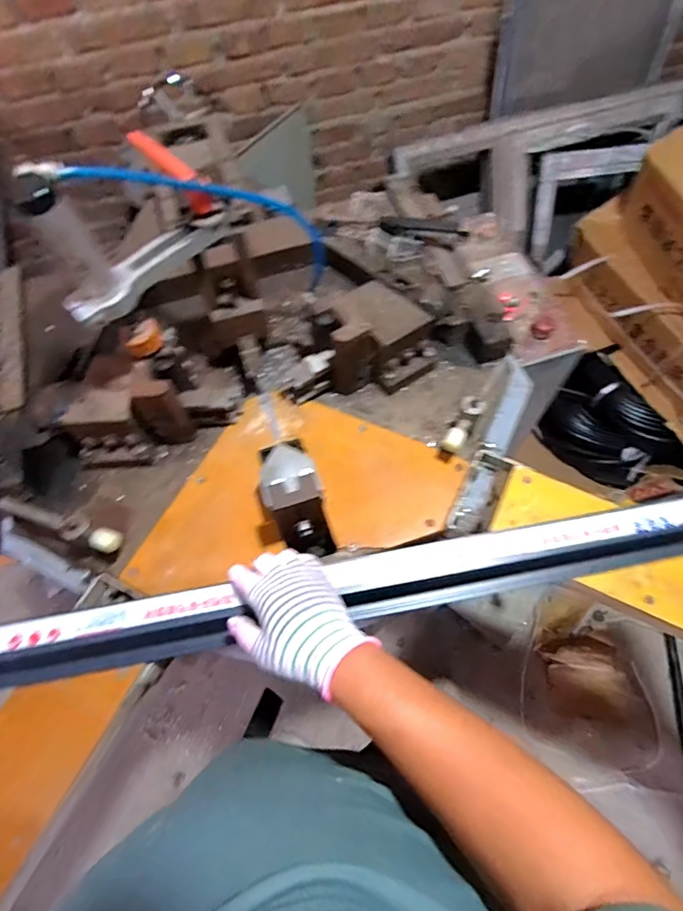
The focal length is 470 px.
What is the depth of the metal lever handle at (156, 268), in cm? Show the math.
Endpoints: (77, 322), (223, 222)
Real size: about 19.4 cm
Size in pixels = sqrt((223 - 77)^2 + (322 - 222)^2) = 177 px
Distance = focal length * real size / size in pixels = 470 * 19.4 / 177 = 51.5 cm
